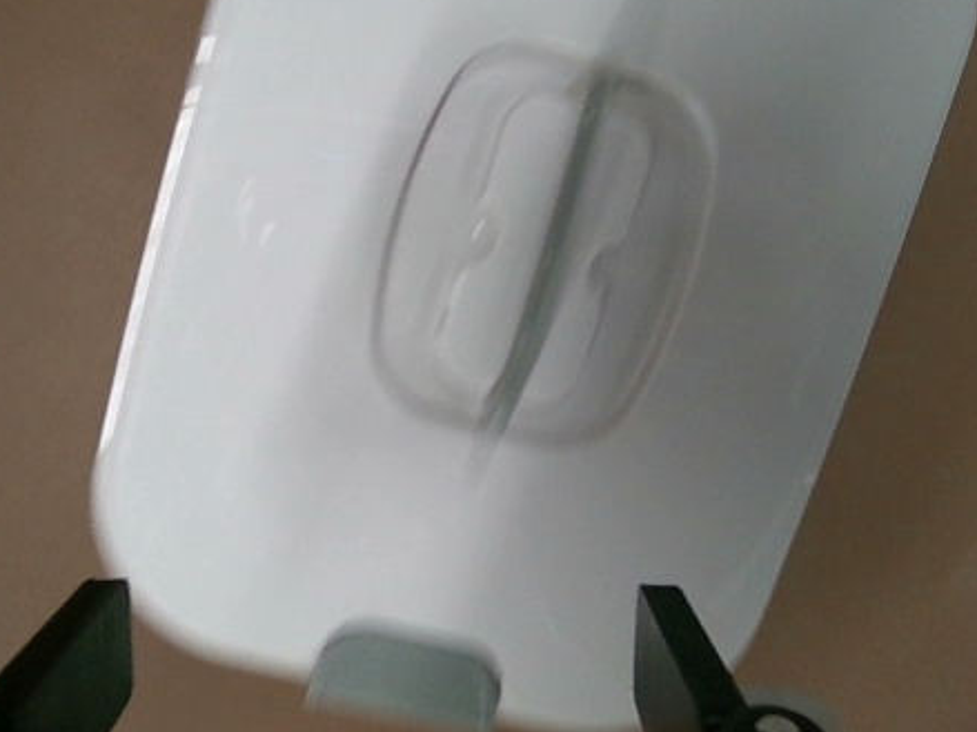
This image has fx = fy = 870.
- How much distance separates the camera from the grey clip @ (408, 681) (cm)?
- 29.4 cm
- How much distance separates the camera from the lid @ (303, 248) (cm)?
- 27.0 cm
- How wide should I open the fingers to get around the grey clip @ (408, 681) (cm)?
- 3.0 cm
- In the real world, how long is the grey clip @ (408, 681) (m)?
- 0.065 m
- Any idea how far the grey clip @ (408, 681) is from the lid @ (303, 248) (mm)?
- 153 mm
